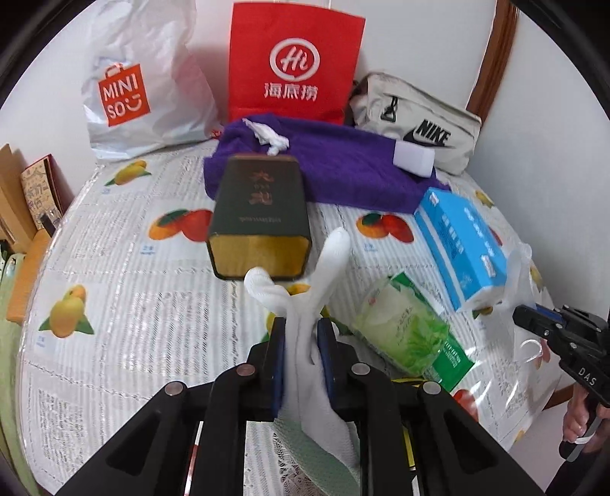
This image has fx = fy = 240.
Q1. i need the depth for the point at column 160, row 306
(1) 7 inches
(2) 10 inches
(3) 5 inches
A1. 1

Q2. How far off is the point at column 472, row 218 from the point at column 280, row 137?
(1) 24 inches
(2) 12 inches
A2. 2

Q3. Is it the case that the point at column 472, row 218 lies farther from the camera than the point at column 407, row 157?
(1) Yes
(2) No
A3. 2

Q4. So is the point at column 280, row 137 further from the camera than 9.5 inches, would you say?
(1) No
(2) Yes
A4. 2

